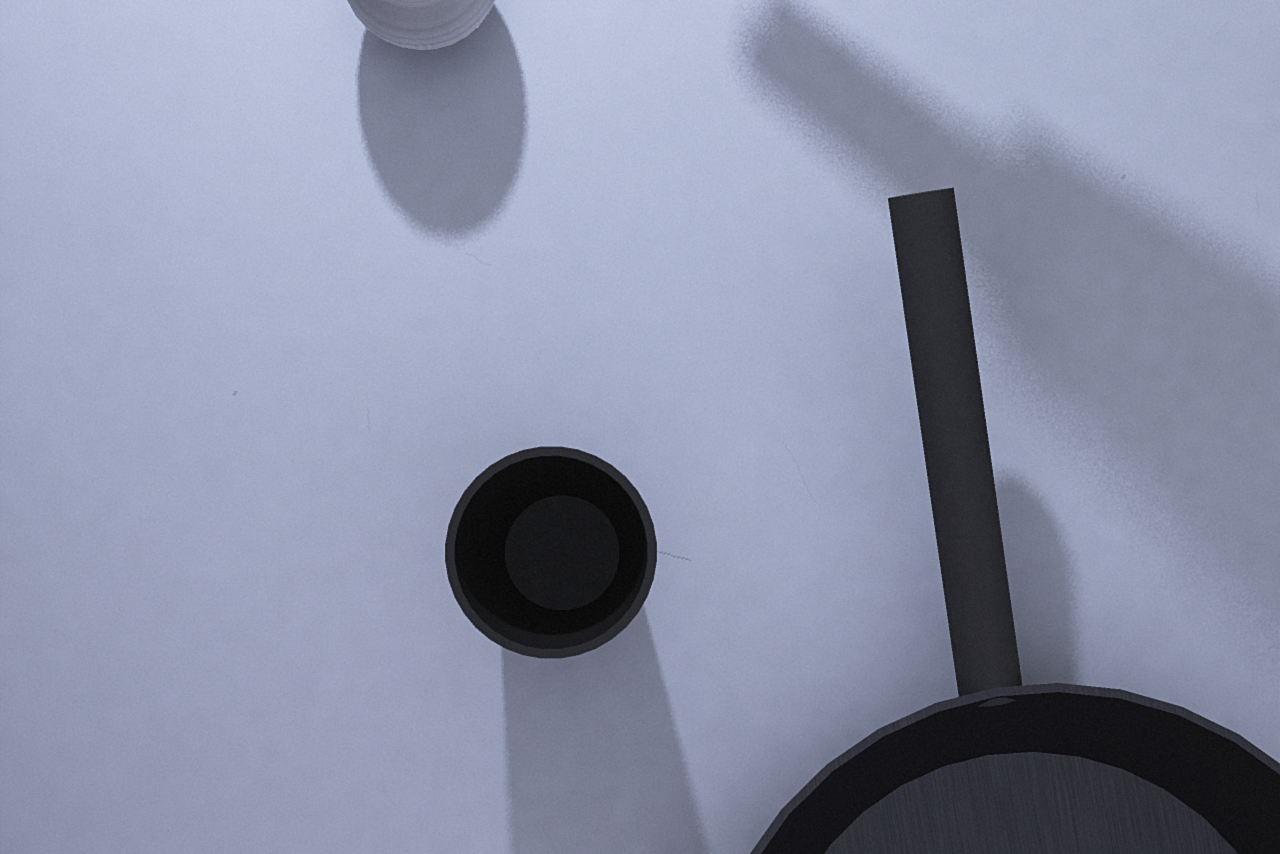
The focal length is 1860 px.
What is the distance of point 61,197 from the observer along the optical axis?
2.228ft

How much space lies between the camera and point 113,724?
2.183ft

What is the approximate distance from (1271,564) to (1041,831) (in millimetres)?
127

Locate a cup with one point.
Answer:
(551, 552)

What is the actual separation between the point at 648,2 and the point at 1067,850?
34.0 centimetres

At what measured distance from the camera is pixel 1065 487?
0.670 m

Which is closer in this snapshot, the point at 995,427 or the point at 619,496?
the point at 619,496

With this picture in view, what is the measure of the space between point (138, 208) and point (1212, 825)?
0.444 m

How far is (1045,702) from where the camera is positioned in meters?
0.627

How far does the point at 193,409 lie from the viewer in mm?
673

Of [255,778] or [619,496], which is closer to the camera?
[619,496]

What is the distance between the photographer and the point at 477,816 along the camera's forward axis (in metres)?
0.663

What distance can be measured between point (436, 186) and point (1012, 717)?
27.8 centimetres

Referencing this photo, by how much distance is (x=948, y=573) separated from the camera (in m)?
0.622

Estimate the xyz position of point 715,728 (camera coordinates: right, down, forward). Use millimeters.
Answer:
(27, 108, 665)

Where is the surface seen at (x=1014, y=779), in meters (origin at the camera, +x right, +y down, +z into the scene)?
(0.133, 0.125, 0.659)

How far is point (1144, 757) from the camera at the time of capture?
64.8cm
